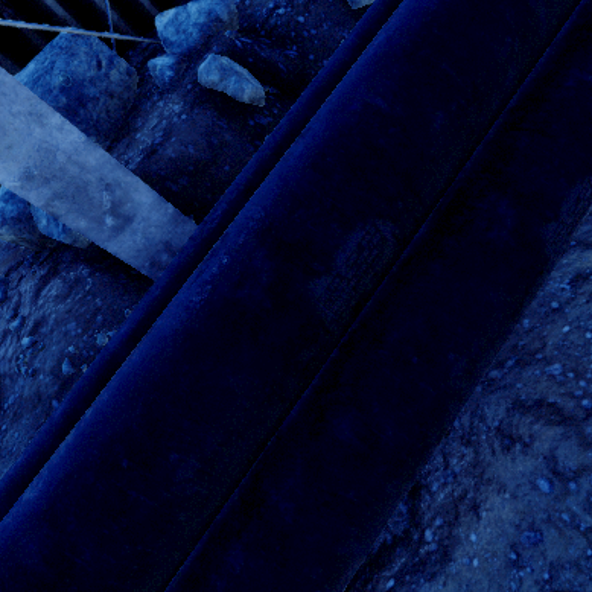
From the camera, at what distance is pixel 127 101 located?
6.32m

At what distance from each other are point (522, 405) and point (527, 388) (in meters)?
0.13

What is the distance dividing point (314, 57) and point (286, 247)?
502 cm

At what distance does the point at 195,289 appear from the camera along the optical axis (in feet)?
6.42

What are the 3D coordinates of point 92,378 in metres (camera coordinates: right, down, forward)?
(-1.27, 0.53, 3.29)

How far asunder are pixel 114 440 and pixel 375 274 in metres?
1.16

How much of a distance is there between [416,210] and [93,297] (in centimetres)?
401

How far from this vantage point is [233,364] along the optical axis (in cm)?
183

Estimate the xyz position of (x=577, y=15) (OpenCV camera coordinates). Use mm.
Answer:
(1499, -1484, 2446)

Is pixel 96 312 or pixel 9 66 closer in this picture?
pixel 96 312

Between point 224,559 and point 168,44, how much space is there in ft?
19.5

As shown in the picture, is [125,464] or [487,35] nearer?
[125,464]

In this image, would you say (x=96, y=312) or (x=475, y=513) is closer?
(x=475, y=513)

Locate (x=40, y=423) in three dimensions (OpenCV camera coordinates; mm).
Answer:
(-2354, 1210, 4893)

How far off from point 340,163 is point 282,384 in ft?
2.91

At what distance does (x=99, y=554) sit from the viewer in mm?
1773

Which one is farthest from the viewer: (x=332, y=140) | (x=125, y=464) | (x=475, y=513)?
(x=475, y=513)

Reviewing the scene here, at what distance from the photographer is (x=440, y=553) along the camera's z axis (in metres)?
2.69

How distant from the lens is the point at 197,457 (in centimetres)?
182

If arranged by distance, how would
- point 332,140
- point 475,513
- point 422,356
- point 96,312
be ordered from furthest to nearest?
point 96,312 > point 475,513 > point 422,356 > point 332,140

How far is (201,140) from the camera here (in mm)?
5484

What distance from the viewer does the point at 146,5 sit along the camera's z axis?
7675 mm

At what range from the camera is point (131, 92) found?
6365 mm
